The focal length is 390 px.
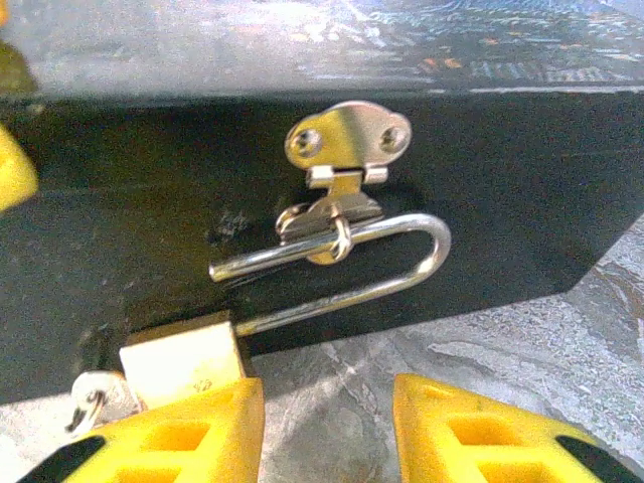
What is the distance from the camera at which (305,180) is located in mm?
72

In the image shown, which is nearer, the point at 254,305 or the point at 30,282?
the point at 30,282

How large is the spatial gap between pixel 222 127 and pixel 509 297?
12.4cm

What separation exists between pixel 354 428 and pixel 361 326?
0.030 metres

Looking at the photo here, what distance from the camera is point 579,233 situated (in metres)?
0.121

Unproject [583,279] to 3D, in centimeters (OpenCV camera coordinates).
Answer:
(10.9, 1.6, 16.4)

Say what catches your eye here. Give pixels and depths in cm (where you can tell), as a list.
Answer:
- blurred silvery key [96, 392]
- hasp [347, 142]: 6.8 cm

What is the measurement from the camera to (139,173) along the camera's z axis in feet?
0.205

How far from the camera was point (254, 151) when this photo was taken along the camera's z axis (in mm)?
65

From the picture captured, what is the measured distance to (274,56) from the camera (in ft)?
0.222

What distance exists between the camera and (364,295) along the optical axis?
10.2 cm

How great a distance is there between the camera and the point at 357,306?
0.378ft

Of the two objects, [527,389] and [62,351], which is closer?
[62,351]

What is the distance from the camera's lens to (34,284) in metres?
0.073

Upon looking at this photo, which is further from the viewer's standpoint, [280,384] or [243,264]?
[280,384]

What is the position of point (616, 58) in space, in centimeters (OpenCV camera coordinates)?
(6.8, -4.3, 9.1)

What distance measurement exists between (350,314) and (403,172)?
53 millimetres

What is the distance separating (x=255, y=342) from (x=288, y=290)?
31 millimetres
